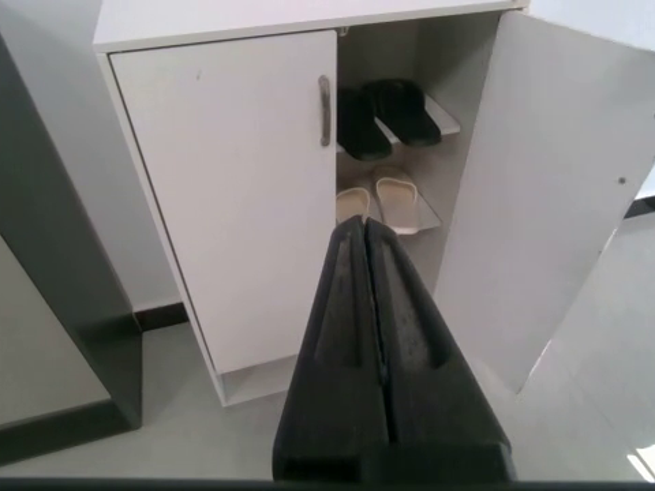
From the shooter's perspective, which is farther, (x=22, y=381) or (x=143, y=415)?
(x=143, y=415)

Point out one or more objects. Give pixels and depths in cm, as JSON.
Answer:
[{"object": "cabinet", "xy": [234, 177], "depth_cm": 58.0}]

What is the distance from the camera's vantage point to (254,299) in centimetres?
74.2

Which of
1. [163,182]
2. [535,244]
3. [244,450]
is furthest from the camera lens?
[244,450]

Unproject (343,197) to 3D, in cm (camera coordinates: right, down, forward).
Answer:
(3.0, -9.4, 87.7)

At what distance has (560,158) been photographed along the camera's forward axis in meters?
0.595

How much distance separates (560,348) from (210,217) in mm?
893

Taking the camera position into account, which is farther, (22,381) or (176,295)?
(176,295)

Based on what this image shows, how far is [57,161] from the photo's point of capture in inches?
29.78

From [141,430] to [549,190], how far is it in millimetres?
882

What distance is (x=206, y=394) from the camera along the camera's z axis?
0.965 m

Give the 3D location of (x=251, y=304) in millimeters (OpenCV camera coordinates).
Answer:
(-128, 101, 750)

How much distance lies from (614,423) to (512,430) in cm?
23.4

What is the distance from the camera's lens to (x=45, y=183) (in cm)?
68.7

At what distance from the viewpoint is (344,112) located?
724mm

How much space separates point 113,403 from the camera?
82.1cm

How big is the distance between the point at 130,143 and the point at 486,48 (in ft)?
1.618

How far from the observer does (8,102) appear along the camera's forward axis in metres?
0.613
